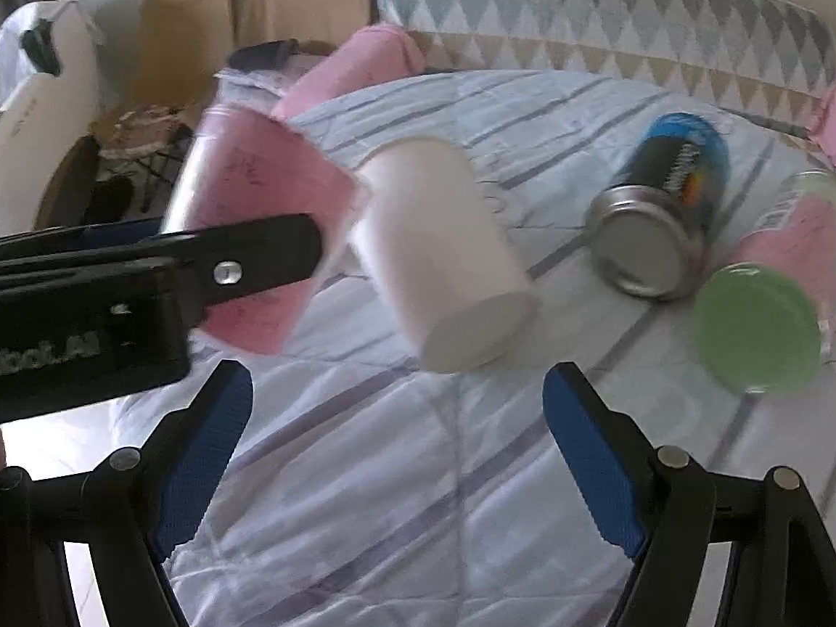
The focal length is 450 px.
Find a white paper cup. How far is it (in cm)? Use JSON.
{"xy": [429, 244], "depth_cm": 16.5}
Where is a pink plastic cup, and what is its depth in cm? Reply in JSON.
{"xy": [248, 165], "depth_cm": 12.0}
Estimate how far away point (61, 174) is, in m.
1.249
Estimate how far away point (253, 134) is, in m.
0.120
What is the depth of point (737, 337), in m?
0.142
